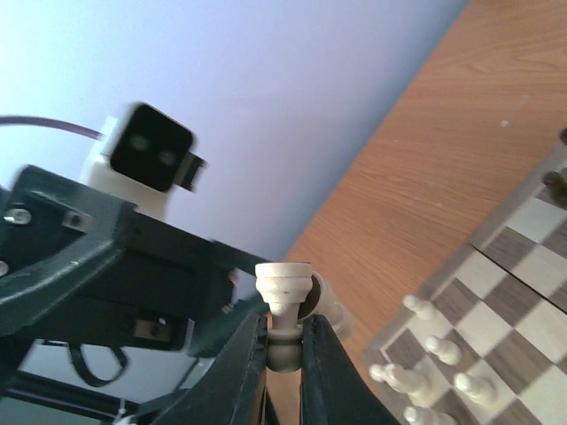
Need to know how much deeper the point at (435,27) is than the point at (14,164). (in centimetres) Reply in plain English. Seen from the camera, the point at (435,27) lies further off than the point at (14,164) by about 11.2 cm.
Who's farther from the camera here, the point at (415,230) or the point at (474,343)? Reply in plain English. Of the point at (415,230) and the point at (474,343), the camera is farther from the point at (415,230).
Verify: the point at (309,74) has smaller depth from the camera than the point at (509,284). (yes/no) No
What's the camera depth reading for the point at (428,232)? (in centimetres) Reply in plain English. The z-distance from the camera to the point at (428,232) is 37.4 cm.
